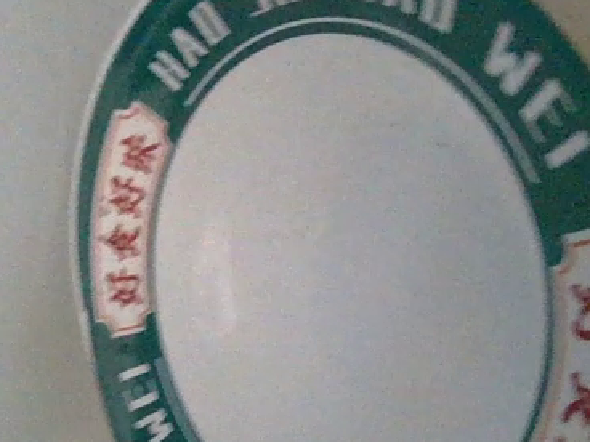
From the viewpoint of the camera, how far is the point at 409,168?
0.157 meters

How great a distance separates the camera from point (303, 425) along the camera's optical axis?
184mm

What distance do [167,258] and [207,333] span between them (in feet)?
0.096

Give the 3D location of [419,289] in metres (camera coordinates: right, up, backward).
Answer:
(0.032, -0.017, -0.159)

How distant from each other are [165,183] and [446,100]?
0.336ft

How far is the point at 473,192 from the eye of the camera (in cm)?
14.5

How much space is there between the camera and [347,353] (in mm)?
175

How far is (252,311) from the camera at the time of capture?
7.75 inches

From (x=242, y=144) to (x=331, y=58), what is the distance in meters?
0.041

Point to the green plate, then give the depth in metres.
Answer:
(369, 284), 0.169 metres

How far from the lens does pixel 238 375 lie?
199 mm

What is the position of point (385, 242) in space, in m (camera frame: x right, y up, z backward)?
(0.024, -0.006, -0.165)

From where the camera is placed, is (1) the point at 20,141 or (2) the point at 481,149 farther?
(1) the point at 20,141

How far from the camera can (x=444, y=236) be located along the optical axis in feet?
0.501

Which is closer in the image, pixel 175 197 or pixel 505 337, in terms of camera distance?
pixel 505 337

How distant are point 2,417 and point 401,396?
208 mm

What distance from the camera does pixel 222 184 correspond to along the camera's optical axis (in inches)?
7.83

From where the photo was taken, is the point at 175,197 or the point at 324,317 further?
the point at 175,197
